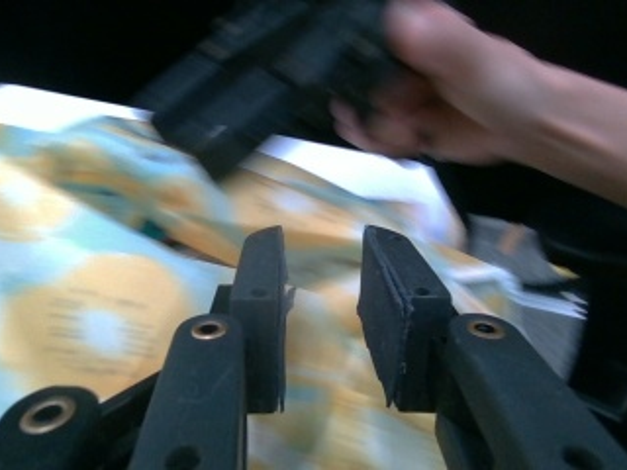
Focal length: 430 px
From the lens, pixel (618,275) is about 33.7 centimetres away.
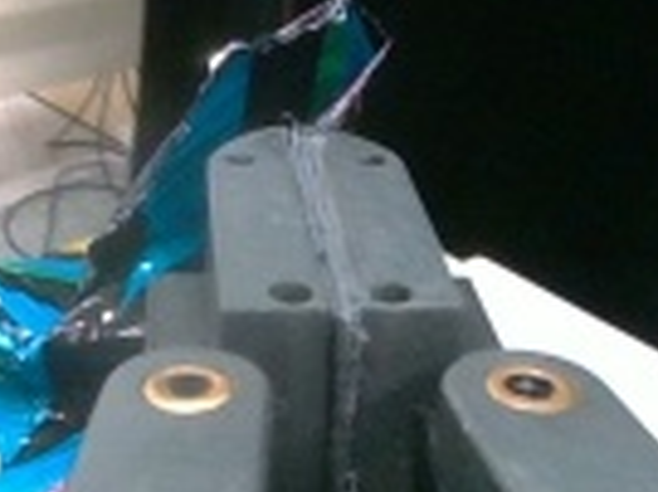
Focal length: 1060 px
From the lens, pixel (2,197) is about 197.1 centimetres away.
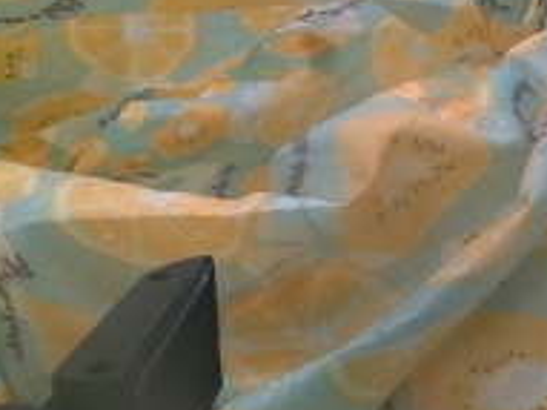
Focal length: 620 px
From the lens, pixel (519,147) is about 15.8 centimetres away.
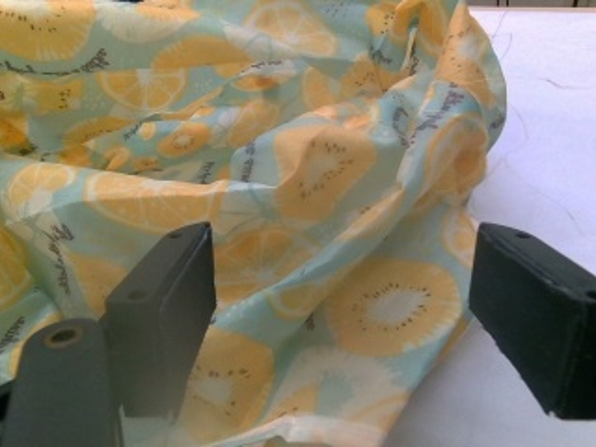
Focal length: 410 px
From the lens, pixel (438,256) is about 17.2 centimetres away.
